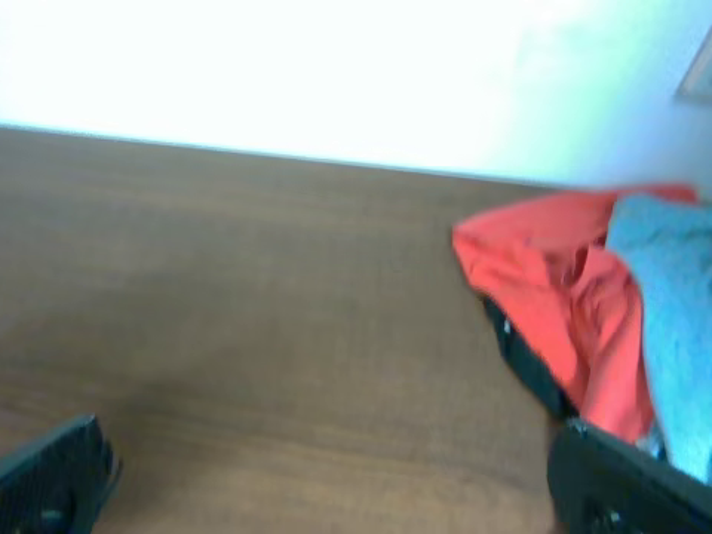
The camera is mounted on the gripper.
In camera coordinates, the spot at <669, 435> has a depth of 333 millimetres.
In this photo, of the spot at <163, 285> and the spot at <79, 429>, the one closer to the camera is the spot at <79, 429>.
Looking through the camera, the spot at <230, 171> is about 616 millimetres away.
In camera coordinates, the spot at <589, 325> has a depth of 437 millimetres.
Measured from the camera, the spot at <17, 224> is 507 millimetres away.
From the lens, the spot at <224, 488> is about 329 millimetres away.
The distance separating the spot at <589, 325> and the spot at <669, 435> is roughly 120 millimetres.
